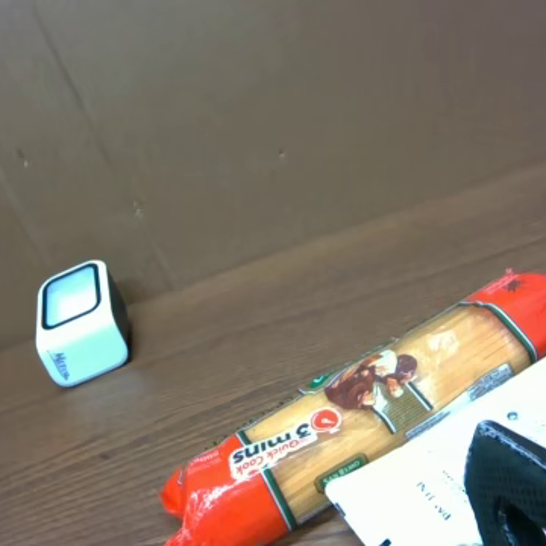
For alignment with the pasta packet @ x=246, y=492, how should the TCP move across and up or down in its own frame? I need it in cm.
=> right: 1.1; down: 15.8
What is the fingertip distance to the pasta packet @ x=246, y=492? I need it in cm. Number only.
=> 20.4
